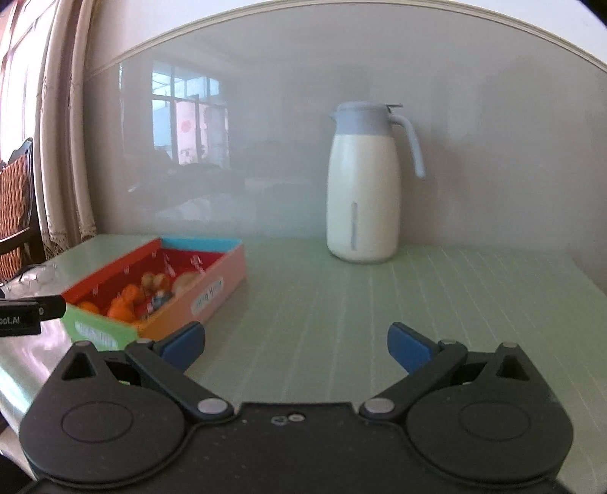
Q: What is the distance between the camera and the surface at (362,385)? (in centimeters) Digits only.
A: 22.0
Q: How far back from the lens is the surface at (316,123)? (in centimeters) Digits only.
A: 51.1
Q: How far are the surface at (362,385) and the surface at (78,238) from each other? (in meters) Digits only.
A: 0.896
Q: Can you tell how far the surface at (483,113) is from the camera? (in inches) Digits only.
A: 16.3
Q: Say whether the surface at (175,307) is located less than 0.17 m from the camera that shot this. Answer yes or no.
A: No.
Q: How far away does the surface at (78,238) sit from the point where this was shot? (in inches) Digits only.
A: 27.4
